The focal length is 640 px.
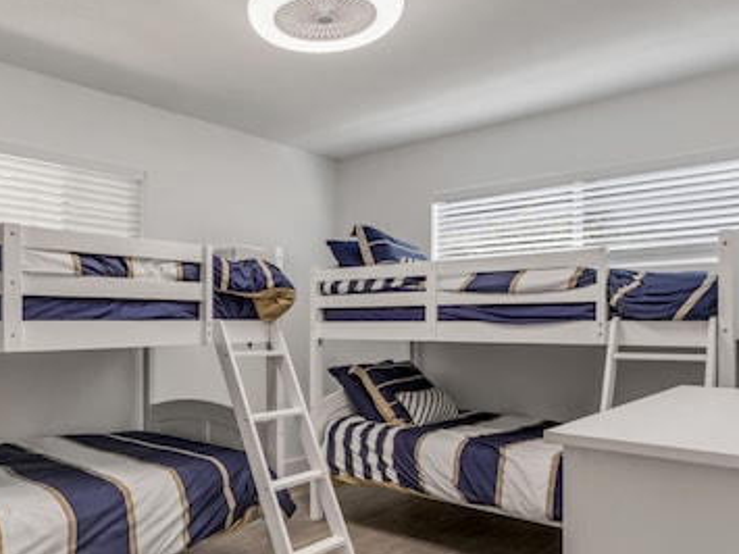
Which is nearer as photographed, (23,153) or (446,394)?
(23,153)

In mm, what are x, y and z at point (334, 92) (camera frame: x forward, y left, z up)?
(3526, 209, 974)

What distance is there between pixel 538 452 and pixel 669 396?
101 centimetres

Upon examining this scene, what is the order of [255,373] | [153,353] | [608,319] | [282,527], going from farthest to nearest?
[255,373], [153,353], [608,319], [282,527]

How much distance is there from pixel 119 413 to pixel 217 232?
4.11ft

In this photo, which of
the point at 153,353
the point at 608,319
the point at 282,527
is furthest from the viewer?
the point at 153,353

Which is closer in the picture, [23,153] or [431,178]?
[23,153]

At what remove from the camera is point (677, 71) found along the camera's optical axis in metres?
3.47

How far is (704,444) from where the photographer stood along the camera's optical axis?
1.08m

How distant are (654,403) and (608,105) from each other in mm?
2540

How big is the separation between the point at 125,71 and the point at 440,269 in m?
1.81

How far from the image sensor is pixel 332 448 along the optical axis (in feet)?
11.1

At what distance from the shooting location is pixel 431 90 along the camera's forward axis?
3.56 m

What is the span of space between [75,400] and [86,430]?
169 millimetres

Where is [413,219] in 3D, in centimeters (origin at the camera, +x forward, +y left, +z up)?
(451, -27, 38)

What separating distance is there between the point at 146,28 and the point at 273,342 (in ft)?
4.64

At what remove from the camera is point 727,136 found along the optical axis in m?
3.47

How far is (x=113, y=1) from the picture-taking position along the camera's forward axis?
242 cm

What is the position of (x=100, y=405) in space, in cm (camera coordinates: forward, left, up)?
(319, 143, -68)

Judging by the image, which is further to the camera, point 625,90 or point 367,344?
point 367,344

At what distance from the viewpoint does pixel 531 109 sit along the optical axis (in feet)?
12.9

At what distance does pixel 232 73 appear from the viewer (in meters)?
3.19

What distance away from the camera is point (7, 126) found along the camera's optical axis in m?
2.89
